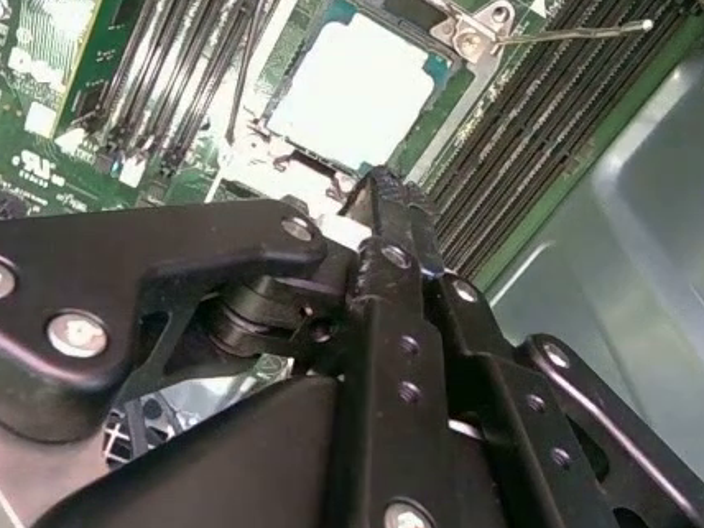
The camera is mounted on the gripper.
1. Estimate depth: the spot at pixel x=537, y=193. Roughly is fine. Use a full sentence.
From the lens, the spot at pixel x=537, y=193 is about 0.25 m away.
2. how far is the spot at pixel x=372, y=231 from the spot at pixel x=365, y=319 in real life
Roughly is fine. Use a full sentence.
distance from the spot at pixel x=365, y=319 to the spot at pixel x=372, y=231 is roughly 0.05 m
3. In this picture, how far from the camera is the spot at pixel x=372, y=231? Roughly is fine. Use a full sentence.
By my estimate, the spot at pixel x=372, y=231 is 0.14 m from the camera.
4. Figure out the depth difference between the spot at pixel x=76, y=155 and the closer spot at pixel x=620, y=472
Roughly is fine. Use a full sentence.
With the spot at pixel x=620, y=472 set to zero depth, the spot at pixel x=76, y=155 sits at 0.14 m.
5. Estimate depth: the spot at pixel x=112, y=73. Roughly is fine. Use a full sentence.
The distance from the camera to the spot at pixel x=112, y=73 is 0.22 m.
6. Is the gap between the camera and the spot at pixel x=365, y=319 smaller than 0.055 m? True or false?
False.
